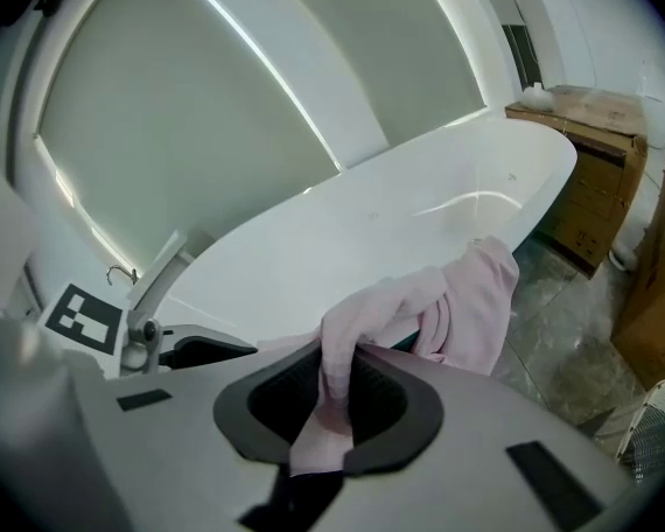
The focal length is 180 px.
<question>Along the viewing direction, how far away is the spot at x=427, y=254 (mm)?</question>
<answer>685 mm</answer>
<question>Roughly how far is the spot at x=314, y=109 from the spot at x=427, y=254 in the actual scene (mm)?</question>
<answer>731 mm</answer>
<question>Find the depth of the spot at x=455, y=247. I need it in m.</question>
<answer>0.631 m</answer>
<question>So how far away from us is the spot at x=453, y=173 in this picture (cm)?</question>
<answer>56.3 cm</answer>
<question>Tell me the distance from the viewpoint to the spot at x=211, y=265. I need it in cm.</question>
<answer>58.3 cm</answer>
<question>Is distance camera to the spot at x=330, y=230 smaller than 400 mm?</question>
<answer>No</answer>
